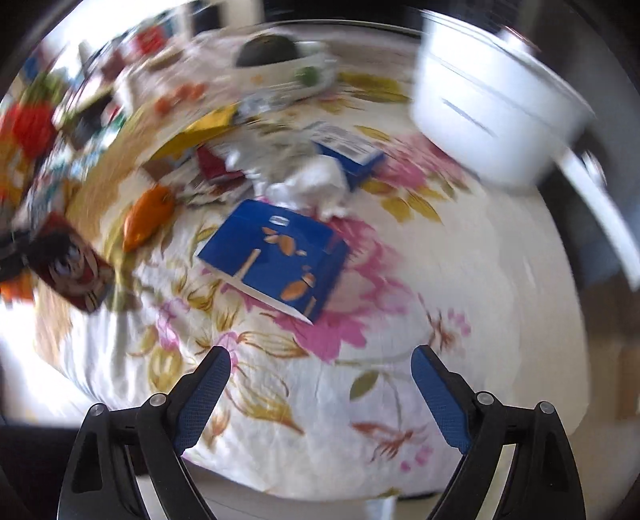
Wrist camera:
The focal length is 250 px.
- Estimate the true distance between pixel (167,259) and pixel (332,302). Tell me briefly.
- The Euclidean distance from pixel (167,259) to pixel (332,302) measures 16.1 cm.
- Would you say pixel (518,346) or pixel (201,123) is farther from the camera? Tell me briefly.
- From the camera's viewpoint, the farther of pixel (518,346) and pixel (201,123) is pixel (518,346).
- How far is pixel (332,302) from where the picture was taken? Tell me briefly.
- In camera coordinates, pixel (332,302) has a depth of 18.2 cm.
